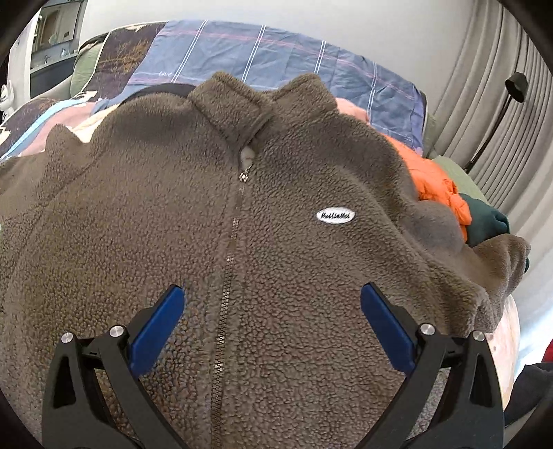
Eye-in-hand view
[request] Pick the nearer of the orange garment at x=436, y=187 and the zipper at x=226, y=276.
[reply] zipper
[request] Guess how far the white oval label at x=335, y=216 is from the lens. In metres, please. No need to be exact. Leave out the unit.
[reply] 0.23
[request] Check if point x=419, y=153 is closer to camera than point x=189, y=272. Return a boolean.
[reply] False
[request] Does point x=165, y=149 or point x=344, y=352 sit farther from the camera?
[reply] point x=165, y=149
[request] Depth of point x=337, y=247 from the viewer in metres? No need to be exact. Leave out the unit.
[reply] 0.21
